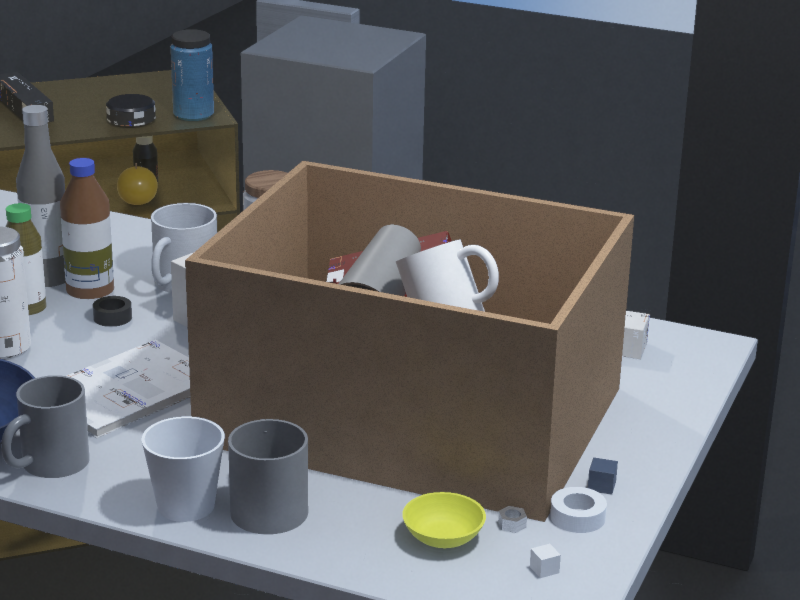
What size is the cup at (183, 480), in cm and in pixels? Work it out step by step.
Physical span: about 10.7 cm
Edges: (183, 417), (183, 521)
Span in the image = 521 - 417 = 104 px
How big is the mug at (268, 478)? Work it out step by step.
Physical span: about 11.7 cm
Edges: (268, 419), (268, 533)
Span in the image = 533 - 419 = 114 px
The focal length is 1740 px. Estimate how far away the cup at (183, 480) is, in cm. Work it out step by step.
Distance = focal length * physical span / span in the image = 1740 * 10.7 / 104 = 179.0 cm
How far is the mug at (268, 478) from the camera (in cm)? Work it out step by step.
Distance = focal length * physical span / span in the image = 1740 * 11.7 / 114 = 178.6 cm
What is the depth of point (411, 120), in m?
4.62
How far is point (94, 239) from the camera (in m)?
2.17
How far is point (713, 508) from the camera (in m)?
3.26
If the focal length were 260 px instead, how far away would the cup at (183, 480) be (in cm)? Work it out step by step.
Distance = focal length * physical span / span in the image = 260 * 10.7 / 104 = 26.8 cm
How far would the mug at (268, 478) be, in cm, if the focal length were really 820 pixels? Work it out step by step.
Distance = focal length * physical span / span in the image = 820 * 11.7 / 114 = 84.2 cm
